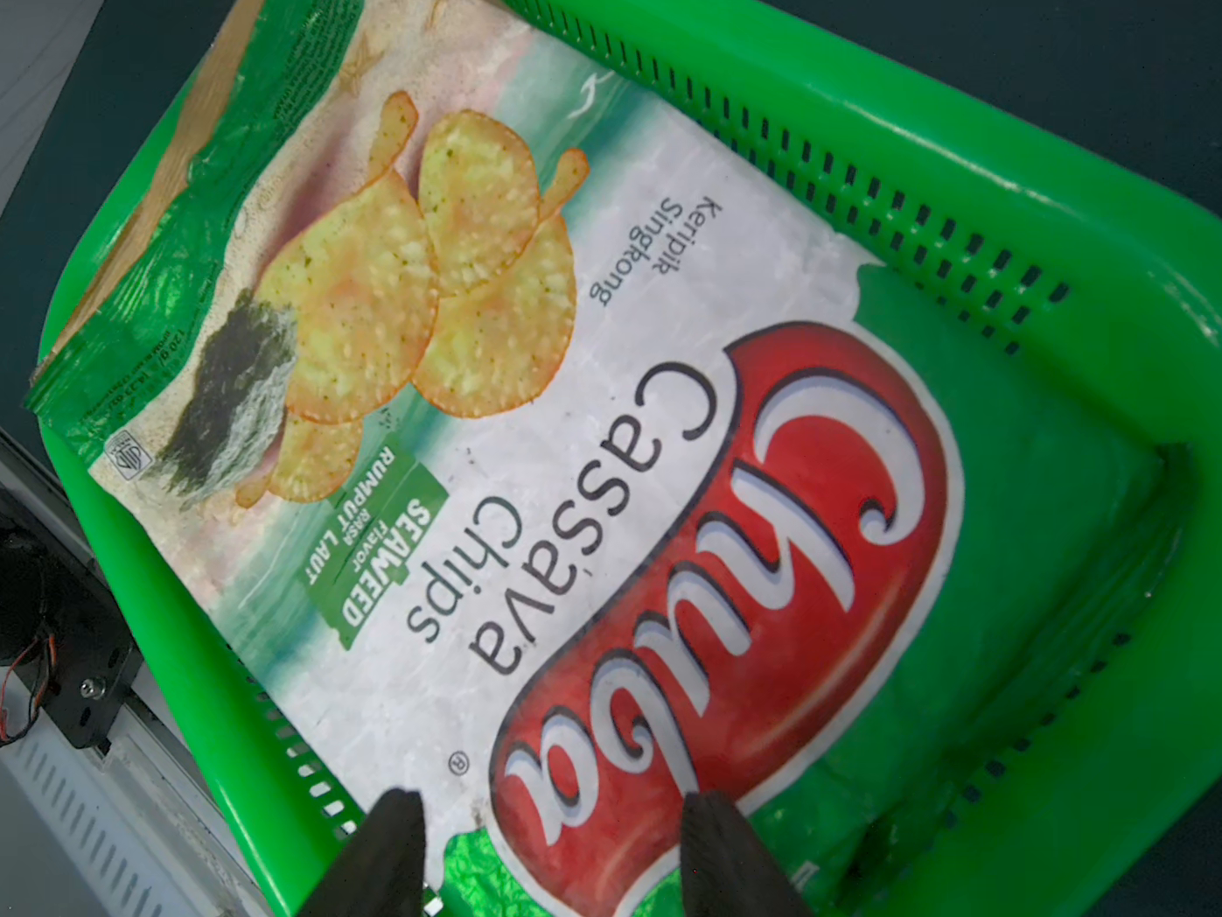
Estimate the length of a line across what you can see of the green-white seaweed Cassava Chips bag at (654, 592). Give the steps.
Real size ≈ 29.9 cm
Edges: (138, 234), (950, 797)
Size in pixels = √((950 - 138)² + (797 - 234)²) = 988 px
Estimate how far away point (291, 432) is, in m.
0.181
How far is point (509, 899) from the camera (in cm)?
14.5
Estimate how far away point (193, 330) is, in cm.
20.2
